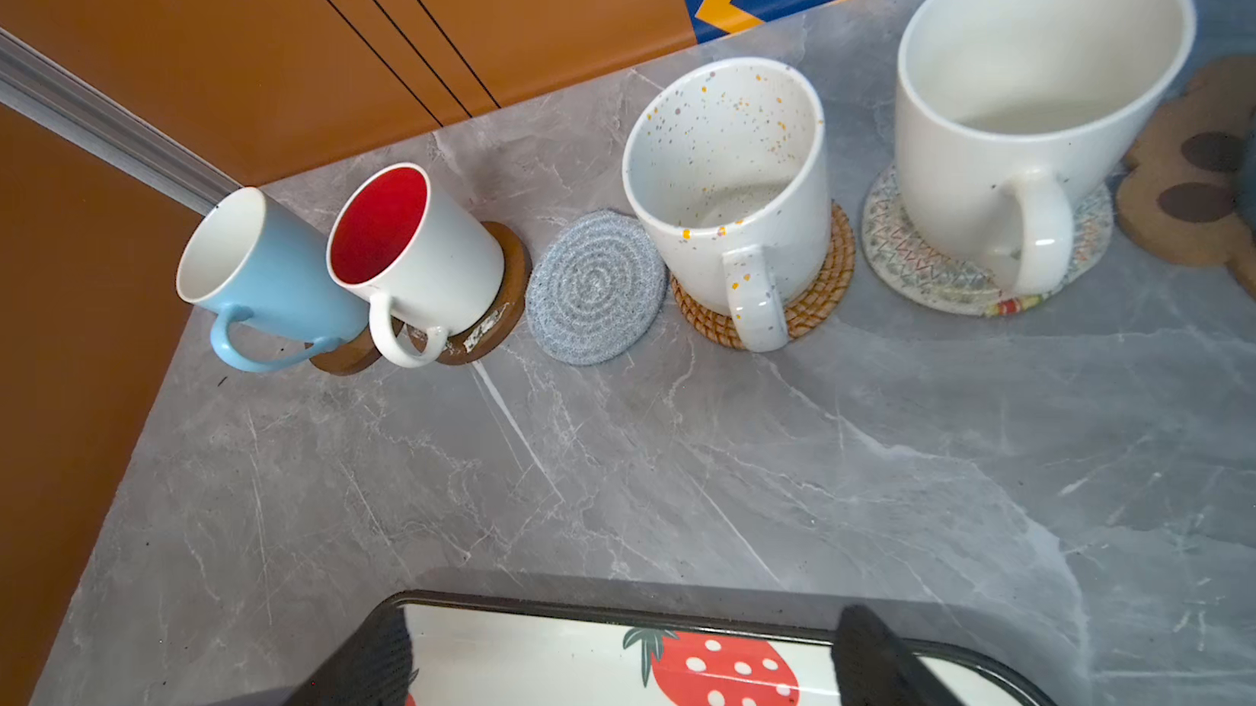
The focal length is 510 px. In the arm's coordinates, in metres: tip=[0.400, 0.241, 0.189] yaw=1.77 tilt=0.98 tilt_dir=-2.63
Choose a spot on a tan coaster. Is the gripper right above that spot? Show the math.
Tan coaster: pixel (821, 298)
Going straight down, the gripper lands at: (778, 613)
Gap right in the picture: about 0.043 m
Gap up in the picture: about 0.144 m
Picture right, in the arm's axes = (cos(yaw), sin(yaw)) = (cos(1.77), sin(1.77)) = (-0.198, 0.980)
Picture up, in the arm's axes = (-sin(yaw), cos(yaw)) = (-0.980, -0.198)
Move = gap right * picture right + gap up * picture up = 0.043 * (-0.198, 0.980) + 0.144 * (-0.980, -0.198) = (-0.150, 0.014) m
Target = tip + move = (0.400, 0.241) + (-0.150, 0.014) = (0.250, 0.255) m
Length of the move = sqrt((-0.150)^2 + 0.014^2) = 0.151 m
Lined up (within 0.02 m)? 0.151 >= 0.02, so no
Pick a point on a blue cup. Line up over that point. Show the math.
Blue cup: pixel (252, 266)
Going straight down, the gripper lands at: (778, 613)
Gap right in the picture: about -0.285 m
Gap up in the picture: about 0.186 m
Picture right, in the arm's axes = (cos(yaw), sin(yaw)) = (cos(1.77), sin(1.77)) = (-0.198, 0.980)
Picture up, in the arm's axes = (-sin(yaw), cos(yaw)) = (-0.980, -0.198)
Move = gap right * picture right + gap up * picture up = -0.285 * (-0.198, 0.980) + 0.186 * (-0.980, -0.198) = (-0.126, -0.316) m
Target = tip + move = (0.400, 0.241) + (-0.126, -0.316) = (0.274, -0.075) m
Length of the move = sqrt((-0.126)^2 + (-0.316)^2) = 0.340 m
Lined up to begin with (within 0.02 m)? 0.340 >= 0.02, so no
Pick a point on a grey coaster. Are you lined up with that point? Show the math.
Grey coaster: pixel (597, 285)
Going straight down, the gripper lands at: (778, 613)
Gap right in the picture: about -0.093 m
Gap up in the picture: about 0.184 m
Picture right, in the arm's axes = (cos(yaw), sin(yaw)) = (cos(1.77), sin(1.77)) = (-0.198, 0.980)
Picture up, in the arm's axes = (-sin(yaw), cos(yaw)) = (-0.980, -0.198)
Move = gap right * picture right + gap up * picture up = -0.093 * (-0.198, 0.980) + 0.184 * (-0.980, -0.198) = (-0.162, -0.128) m
Target = tip + move = (0.400, 0.241) + (-0.162, -0.128) = (0.238, 0.113) m
Length of the move = sqrt((-0.162)^2 + (-0.128)^2) = 0.206 m
Lined up (within 0.02 m)? 0.206 >= 0.02, so no
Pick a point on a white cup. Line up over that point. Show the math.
White cup: pixel (1044, 51)
Going straight down, the gripper lands at: (778, 613)
Gap right in the picture: about 0.143 m
Gap up in the picture: about 0.193 m
Picture right, in the arm's axes = (cos(yaw), sin(yaw)) = (cos(1.77), sin(1.77)) = (-0.198, 0.980)
Picture up, in the arm's axes = (-sin(yaw), cos(yaw)) = (-0.980, -0.198)
Move = gap right * picture right + gap up * picture up = 0.143 * (-0.198, 0.980) + 0.193 * (-0.980, -0.198) = (-0.217, 0.102) m
Target = tip + move = (0.400, 0.241) + (-0.217, 0.102) = (0.183, 0.343) m
Length of the move = sqrt((-0.217)^2 + 0.102^2) = 0.240 m
Lined up to begin with (within 0.02 m)? 0.240 >= 0.02, so no
